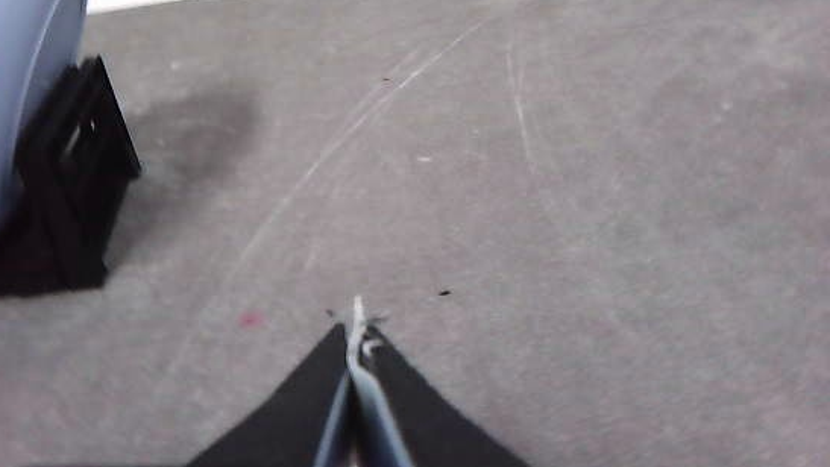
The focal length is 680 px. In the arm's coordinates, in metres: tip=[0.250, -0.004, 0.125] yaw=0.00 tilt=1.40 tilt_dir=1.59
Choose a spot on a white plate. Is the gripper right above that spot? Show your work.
White plate: pixel (5, 40)
Going straight down, the gripper lands: below the image
Gap right in the image: about -0.133 m
Gap up in the image: about 0.160 m
Image right, in the arm's axes = (cos(yaw), sin(yaw)) = (cos(0.00), sin(0.00)) = (1.000, 0.000)
Image up, in the arm's axes = (-sin(yaw), cos(yaw)) = (0.000, 1.000)
Move = gap right * image right + gap up * image up = -0.133 * (1.000, 0.000) + 0.160 * (0.000, 1.000) = (-0.133, 0.160) m
Target = tip + move = (0.250, -0.004) + (-0.133, 0.160) = (0.117, 0.156) m
Distance to move = sqrt((-0.133)^2 + 0.160^2) = 0.208 m
Lined up (within 0.02 m)? 0.208 >= 0.02, so no
